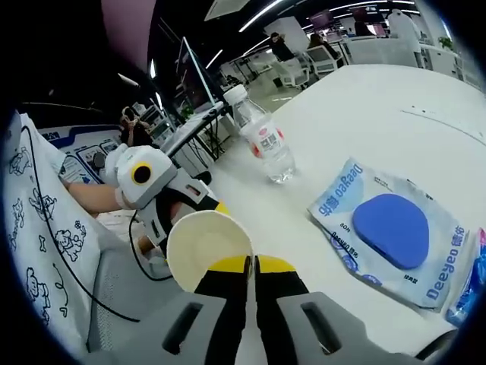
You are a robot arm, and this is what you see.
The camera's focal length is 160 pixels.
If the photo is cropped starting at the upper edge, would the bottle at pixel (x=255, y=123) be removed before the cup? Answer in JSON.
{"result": "yes"}
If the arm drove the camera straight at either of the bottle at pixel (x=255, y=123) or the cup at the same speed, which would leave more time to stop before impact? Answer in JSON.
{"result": "the bottle"}
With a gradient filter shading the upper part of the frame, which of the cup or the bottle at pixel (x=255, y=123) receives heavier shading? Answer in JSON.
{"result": "the bottle"}
